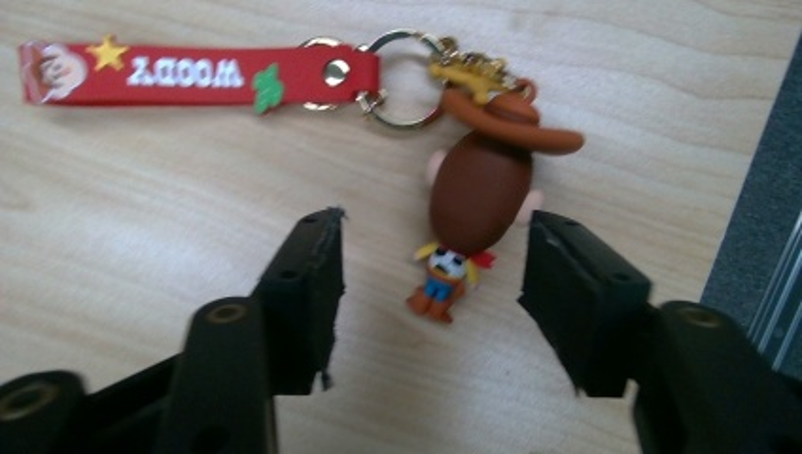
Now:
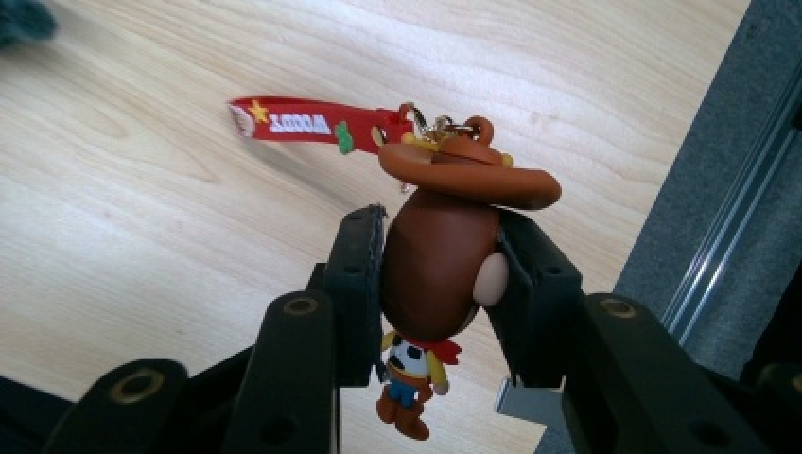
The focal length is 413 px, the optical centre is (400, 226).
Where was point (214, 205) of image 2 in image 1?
[31, 241]
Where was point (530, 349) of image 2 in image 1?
on the gripper
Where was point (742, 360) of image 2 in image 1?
out of view
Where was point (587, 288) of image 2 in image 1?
[653, 296]
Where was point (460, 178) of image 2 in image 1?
moved
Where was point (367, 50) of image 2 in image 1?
out of view
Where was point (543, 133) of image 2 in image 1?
[537, 43]
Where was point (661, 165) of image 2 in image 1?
[768, 62]
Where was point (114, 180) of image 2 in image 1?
out of view
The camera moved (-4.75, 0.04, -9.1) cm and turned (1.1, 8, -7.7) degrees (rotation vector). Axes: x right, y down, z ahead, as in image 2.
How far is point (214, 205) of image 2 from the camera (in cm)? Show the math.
Same point in image 1: (31, 241)
Lens distortion: small
With the camera's turn undone = (31, 241) rotated by (-1.1, -8, 7.7) degrees = (-87, 190)
Shift in x = -87 - 214 = -301 px
Pixels from centre = -87 - 400 = -487 px
Depth = (focal length · move right - pixels from centre · move ahead) / shift = (413 · (-4.75) - (-487) · (-9.1)) / (-301) = (-1961.75 - 4431.7) / (-301) = -6393.45 / (-301) = 21.2 cm
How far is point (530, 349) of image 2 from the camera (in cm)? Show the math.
Same point in image 1: it moves with the camera, so can't triangulate
Estimated depth ≈ 7.7 cm
